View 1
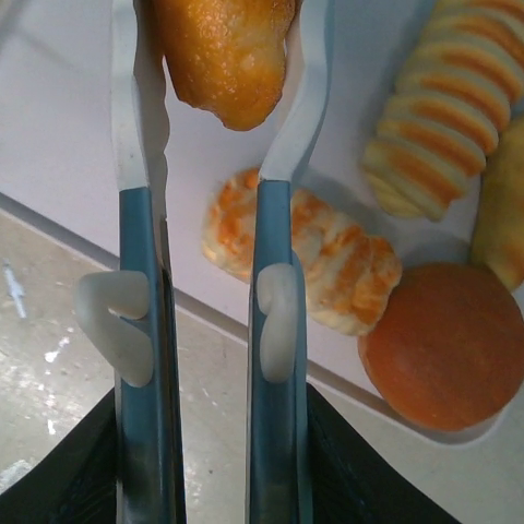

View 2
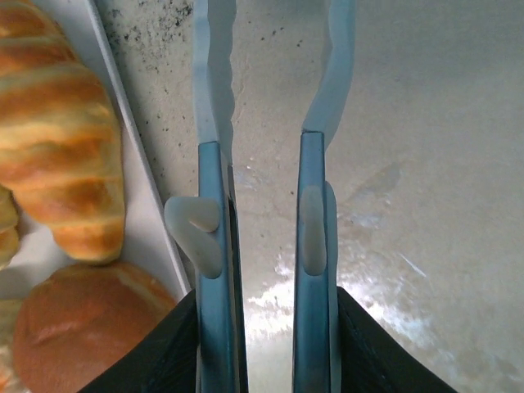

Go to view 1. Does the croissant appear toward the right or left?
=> right
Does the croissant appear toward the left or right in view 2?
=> left
